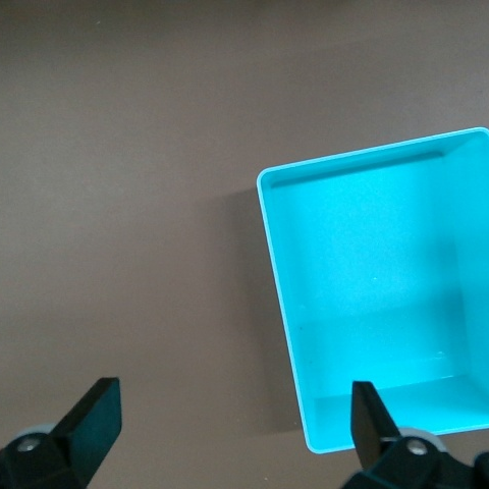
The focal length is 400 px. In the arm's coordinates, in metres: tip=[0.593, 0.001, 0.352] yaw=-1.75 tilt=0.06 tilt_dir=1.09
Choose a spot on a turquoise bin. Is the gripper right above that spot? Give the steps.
Turquoise bin: at (388, 247)
Where the gripper would land: (271, 265)
Error right in the image ≈ 0.151 m
Error up in the image ≈ 0.022 m
Image right, in the arm's axes = (cos(yaw), sin(yaw)) = (cos(-1.75), sin(-1.75)) = (-0.178, -0.984)
Image up, in the arm's axes = (-sin(yaw), cos(yaw)) = (0.984, -0.178)
Move = error right · image right + error up · image up = 0.151 · (-0.178, -0.984) + 0.022 · (0.984, -0.178) = (-0.005, -0.152) m
Target = tip + move = (0.593, 0.001) + (-0.005, -0.152) = (0.588, -0.151) m
Length of the move = √((-0.005)² + (-0.152)²) = 0.152 m
Lined up (within 0.02 m)? 0.152 ≥ 0.02, so no
